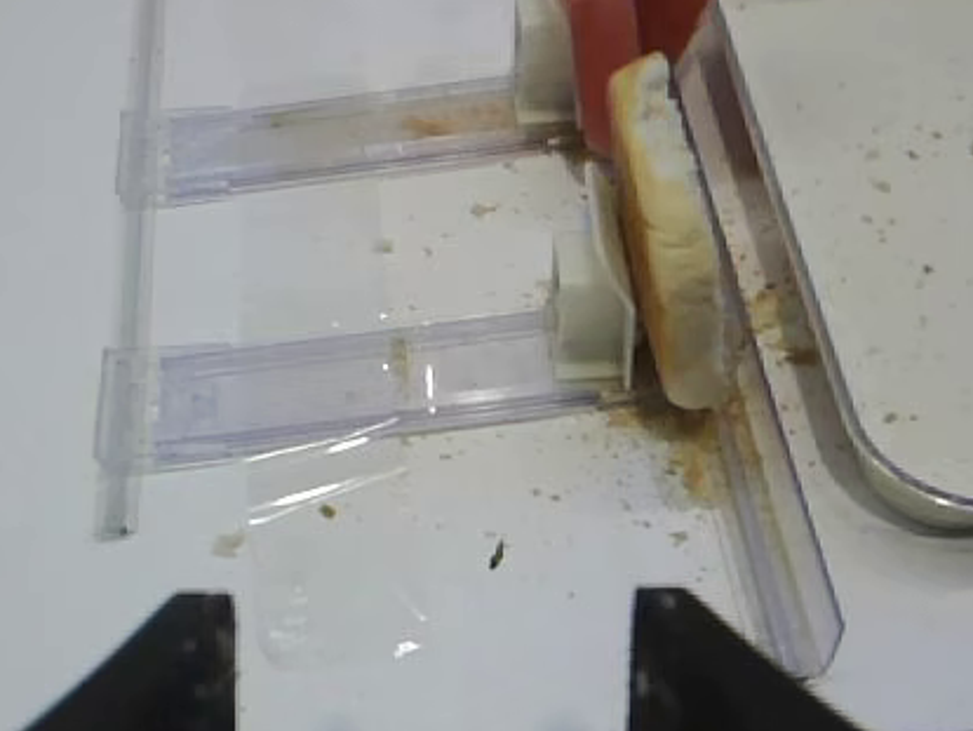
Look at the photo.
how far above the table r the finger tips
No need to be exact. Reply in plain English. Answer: The tool tip's height over the table is 16 cm.
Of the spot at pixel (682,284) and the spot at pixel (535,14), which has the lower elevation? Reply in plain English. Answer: The one that's lower is the spot at pixel (535,14).
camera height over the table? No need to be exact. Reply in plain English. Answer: The camera is 28 cm above the table.
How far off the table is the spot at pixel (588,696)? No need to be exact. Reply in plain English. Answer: The spot at pixel (588,696) is 0 cm above the table.
